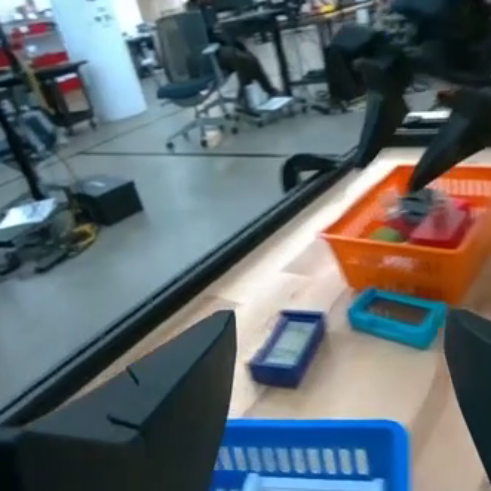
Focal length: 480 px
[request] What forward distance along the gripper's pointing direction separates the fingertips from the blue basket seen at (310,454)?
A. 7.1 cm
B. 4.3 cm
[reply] A
